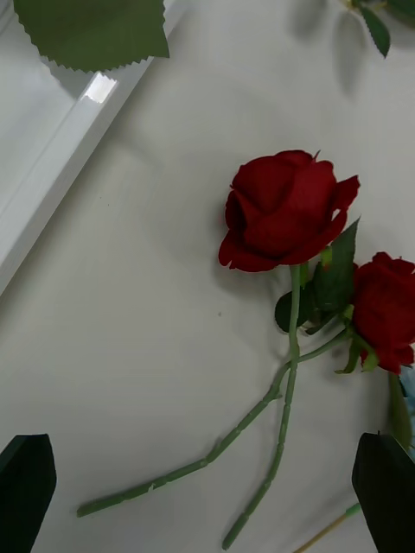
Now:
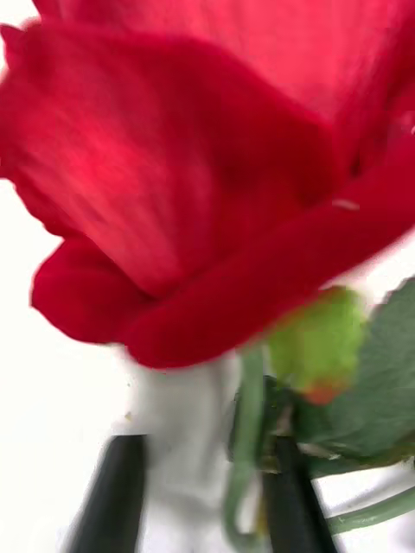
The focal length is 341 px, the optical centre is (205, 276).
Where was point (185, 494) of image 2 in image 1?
[240, 351]
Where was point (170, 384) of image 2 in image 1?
[237, 301]
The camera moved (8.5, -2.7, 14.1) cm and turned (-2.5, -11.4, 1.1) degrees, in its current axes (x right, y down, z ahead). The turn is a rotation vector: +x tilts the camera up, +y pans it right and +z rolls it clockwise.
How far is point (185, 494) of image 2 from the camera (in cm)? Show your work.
Match in image 1: (240, 351)
Lens distortion: small
Corrected for the turn = (240, 351) rotated by (2.5, 11.4, -1.1) degrees = (312, 337)
Parallax in y = 337 - 494 = -157 px
Pixels from centre = 337 - 276 = 61 px
Depth = (focal length · move down - pixels from centre · move ahead) / parallax = (341 · (-2.7) - 61 · 14.1) / (-157) = (-920.7 - 860.1) / (-157) = -1780.8 / (-157) = 11.3 cm
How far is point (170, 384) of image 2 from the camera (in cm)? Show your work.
Match in image 1: (237, 301)
Lens distortion: small
Corrected for the turn = (237, 301) rotated by (2.5, 11.4, -1.1) degrees = (308, 285)
Parallax in x = 308 - 170 = 138 px
Pixels from centre = 308 - 205 = 103 px
Depth = (focal length · move right - pixels from centre · move ahead) / parallax = (341 · 8.5 - 103 · 14.1) / 138 = (2898.5 - 1452.3) / 138 = 1446.2 / 138 = 10.5 cm
